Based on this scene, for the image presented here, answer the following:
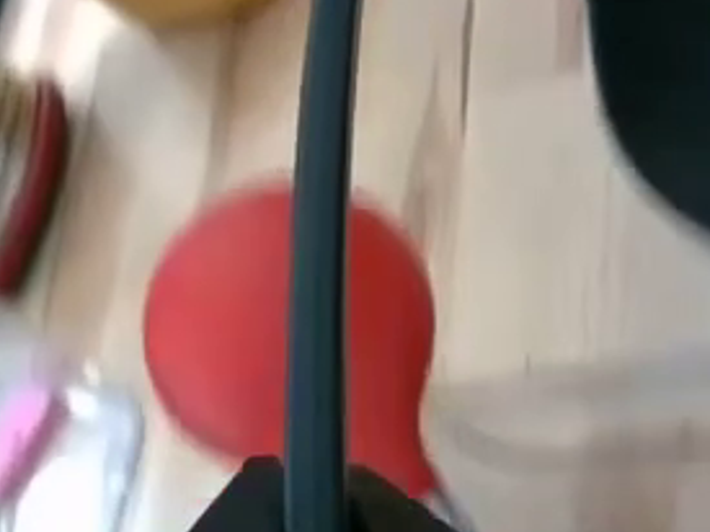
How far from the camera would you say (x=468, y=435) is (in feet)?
0.97

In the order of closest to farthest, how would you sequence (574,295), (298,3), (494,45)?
(574,295)
(494,45)
(298,3)

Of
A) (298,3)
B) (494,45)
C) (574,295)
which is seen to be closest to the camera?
(574,295)

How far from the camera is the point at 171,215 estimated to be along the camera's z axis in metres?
0.41

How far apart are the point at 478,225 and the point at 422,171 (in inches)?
1.51

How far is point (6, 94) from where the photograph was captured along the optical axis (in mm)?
458

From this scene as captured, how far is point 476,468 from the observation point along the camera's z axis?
11.38 inches

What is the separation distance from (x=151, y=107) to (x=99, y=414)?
17.6 centimetres

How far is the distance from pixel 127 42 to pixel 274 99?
13.6cm

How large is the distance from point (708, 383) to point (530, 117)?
124mm

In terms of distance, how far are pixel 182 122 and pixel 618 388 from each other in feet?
0.86

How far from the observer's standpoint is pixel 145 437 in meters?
0.36

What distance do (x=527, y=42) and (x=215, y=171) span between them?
0.501ft

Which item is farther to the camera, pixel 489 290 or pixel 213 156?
pixel 213 156

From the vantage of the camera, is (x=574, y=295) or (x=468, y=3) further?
(x=468, y=3)

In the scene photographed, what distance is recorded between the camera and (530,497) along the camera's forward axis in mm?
277

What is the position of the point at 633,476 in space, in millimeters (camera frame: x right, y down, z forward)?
(84, 65, 266)

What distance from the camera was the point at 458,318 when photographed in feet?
1.04

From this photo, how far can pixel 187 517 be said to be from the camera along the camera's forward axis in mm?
335

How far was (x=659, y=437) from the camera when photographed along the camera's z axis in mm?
268

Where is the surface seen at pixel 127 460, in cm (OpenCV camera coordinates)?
(-10.2, 8.7, 36.1)

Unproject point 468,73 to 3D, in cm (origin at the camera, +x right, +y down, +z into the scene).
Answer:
(4.5, -7.8, 36.5)
